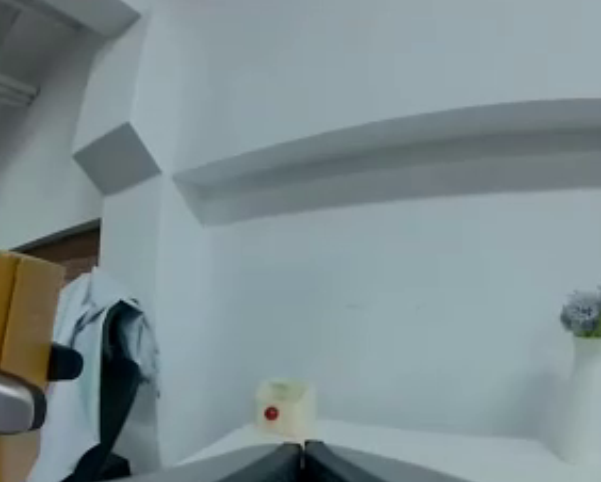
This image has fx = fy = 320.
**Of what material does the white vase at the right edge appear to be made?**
The white vase appears to be made of ceramic.

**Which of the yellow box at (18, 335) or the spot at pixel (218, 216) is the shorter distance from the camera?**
The yellow box at (18, 335).

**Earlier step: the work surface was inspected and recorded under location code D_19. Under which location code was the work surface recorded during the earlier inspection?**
The work surface was recorded under location code D_19.

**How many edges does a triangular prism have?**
Nine edges

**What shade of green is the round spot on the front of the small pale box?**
The round spot on the small pale box is not green; it is red.

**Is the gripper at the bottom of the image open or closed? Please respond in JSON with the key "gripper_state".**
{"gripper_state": "closed"}

